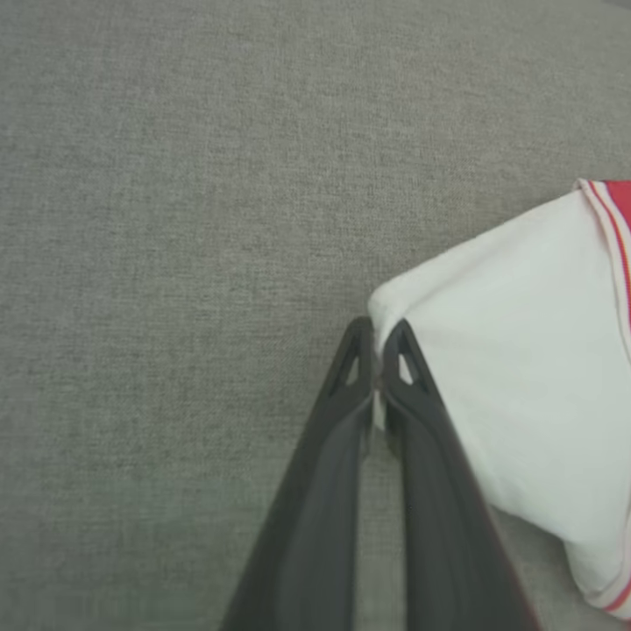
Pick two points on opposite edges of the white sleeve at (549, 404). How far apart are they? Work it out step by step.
Actual size: about 11.8 cm
Edge pixels: (468, 241), (621, 547)
Size in the image = sqrt((621 - 468)^2 + (547 - 241)^2) = 342 px
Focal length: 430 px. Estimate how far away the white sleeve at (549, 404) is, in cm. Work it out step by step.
Distance from the camera = focal length * actual size / size in the image = 430 * 11.8 / 342 = 14.8 cm
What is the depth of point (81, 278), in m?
0.139
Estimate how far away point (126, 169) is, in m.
0.153
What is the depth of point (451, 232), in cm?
17.3
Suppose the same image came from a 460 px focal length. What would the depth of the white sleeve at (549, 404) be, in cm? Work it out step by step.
Distance from the camera = focal length * actual size / size in the image = 460 * 11.8 / 342 = 15.9 cm
